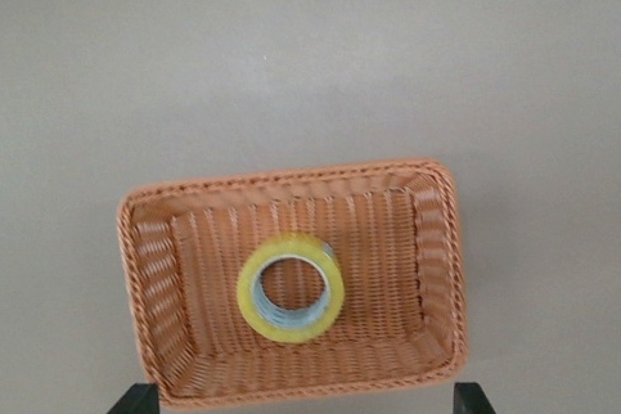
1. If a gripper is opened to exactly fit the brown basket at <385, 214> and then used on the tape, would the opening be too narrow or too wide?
too wide
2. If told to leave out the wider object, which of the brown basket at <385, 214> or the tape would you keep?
the tape
